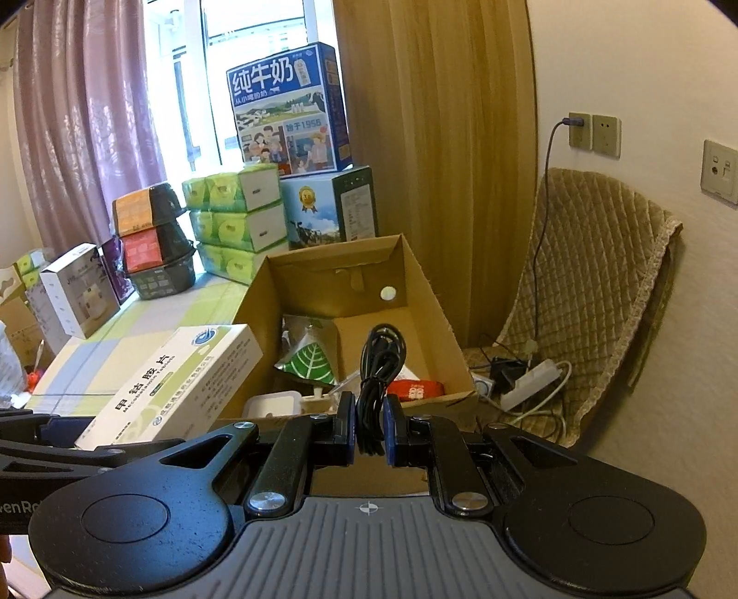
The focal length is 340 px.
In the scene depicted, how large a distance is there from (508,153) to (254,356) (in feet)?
2.820

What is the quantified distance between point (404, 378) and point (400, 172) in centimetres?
58.3

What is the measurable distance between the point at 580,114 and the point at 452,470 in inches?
33.22

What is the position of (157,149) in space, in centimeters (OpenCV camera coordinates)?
(-100.0, -81.3, 128.9)

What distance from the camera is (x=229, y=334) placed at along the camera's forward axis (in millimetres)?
203

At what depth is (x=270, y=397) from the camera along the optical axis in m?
0.347

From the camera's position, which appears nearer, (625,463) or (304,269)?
(304,269)

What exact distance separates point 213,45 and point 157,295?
1667 millimetres

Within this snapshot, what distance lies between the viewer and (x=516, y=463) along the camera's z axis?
0.067 meters

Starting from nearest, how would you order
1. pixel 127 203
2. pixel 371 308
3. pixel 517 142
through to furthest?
pixel 371 308
pixel 127 203
pixel 517 142

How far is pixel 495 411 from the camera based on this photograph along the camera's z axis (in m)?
0.775

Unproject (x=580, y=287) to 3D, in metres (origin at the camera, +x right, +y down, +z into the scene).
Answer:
(0.462, -0.070, 0.645)

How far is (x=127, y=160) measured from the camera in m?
1.297

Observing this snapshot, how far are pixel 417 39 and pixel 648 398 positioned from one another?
94.8 centimetres

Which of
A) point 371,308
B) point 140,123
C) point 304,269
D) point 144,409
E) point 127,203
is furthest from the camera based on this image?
point 140,123

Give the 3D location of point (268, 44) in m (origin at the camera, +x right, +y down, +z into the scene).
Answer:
(-0.550, -1.544, 1.428)

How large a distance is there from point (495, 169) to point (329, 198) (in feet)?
1.546

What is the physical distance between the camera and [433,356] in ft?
1.323

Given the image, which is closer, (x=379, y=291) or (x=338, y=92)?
(x=379, y=291)

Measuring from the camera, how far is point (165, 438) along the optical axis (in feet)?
0.465

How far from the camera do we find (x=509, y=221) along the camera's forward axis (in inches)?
35.09

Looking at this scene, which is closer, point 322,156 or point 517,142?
point 322,156

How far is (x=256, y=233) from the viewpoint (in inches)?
25.17
